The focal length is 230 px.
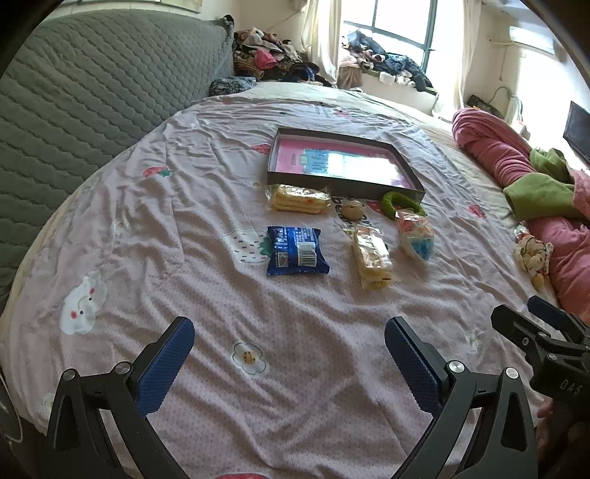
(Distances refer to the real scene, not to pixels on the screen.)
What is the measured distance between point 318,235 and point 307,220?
0.04 meters

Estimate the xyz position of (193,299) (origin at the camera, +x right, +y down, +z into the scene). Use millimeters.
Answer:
(-104, 49, 223)

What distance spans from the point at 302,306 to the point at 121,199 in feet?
1.20

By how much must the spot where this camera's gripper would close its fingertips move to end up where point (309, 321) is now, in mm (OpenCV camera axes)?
(18, 33, 87)

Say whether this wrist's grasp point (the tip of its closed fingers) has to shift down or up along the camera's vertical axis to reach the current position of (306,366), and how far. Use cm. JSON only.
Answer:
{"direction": "down", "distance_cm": 6.9}

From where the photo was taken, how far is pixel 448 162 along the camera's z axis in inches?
22.69

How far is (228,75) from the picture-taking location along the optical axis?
117.3 centimetres

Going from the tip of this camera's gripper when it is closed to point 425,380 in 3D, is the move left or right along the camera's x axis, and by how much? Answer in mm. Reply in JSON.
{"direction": "right", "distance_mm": 50}

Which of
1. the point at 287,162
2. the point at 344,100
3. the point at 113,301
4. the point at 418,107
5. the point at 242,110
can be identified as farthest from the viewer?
the point at 418,107

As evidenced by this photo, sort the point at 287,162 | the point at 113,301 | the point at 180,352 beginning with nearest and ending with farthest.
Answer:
the point at 180,352 → the point at 113,301 → the point at 287,162

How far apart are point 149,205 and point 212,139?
0.28 metres

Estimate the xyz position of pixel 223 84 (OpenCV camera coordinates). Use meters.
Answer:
(-0.386, -0.957, 0.995)

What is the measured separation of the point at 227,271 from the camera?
252 mm

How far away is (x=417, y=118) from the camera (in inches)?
42.08

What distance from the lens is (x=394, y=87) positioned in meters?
2.08

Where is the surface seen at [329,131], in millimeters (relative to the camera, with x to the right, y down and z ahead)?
(108, -344, 578)

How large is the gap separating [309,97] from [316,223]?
1.03 meters

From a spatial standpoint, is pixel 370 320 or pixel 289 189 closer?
pixel 370 320

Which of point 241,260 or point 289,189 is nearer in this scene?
point 241,260

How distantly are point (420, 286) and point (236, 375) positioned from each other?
0.23 meters

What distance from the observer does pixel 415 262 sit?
283 millimetres

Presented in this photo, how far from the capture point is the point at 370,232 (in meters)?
0.28

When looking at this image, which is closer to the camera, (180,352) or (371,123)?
(180,352)

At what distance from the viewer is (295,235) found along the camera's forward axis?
11.11 inches

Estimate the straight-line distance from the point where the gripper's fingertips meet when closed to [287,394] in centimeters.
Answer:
9.9

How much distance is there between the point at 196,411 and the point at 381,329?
194mm

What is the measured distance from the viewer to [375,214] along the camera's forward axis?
36.0 cm
